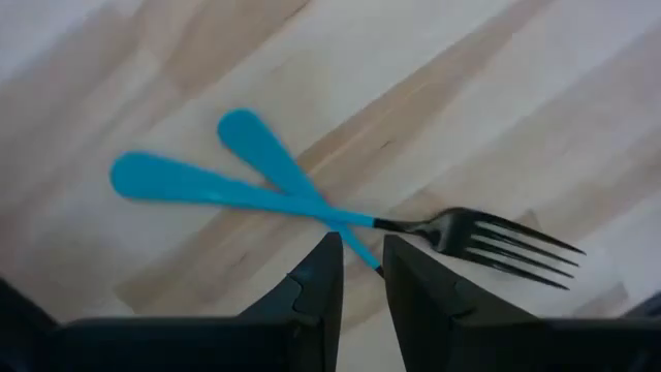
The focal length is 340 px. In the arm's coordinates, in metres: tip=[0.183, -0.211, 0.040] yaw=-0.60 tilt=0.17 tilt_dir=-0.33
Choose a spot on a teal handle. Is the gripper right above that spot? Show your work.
Teal handle: at (249, 138)
Spot straight below the gripper: (339, 200)
Error right in the image: about -0.038 m
Error up in the image: about 0.029 m
Image right, in the arm's axes = (cos(yaw), sin(yaw)) = (cos(-0.60), sin(-0.60)) = (0.825, -0.565)
Image up, in the arm's axes = (-sin(yaw), cos(yaw)) = (0.565, 0.825)
Move = error right * image right + error up * image up = -0.038 * (0.825, -0.565) + 0.029 * (0.565, 0.825) = (-0.015, 0.045) m
New position = tip + move = (0.183, -0.211) + (-0.015, 0.045) = (0.168, -0.166) m
Distance to move = sqrt((-0.015)^2 + 0.045^2) = 0.047 m
Lined up (within 0.02 m)? 0.047 >= 0.02, so no
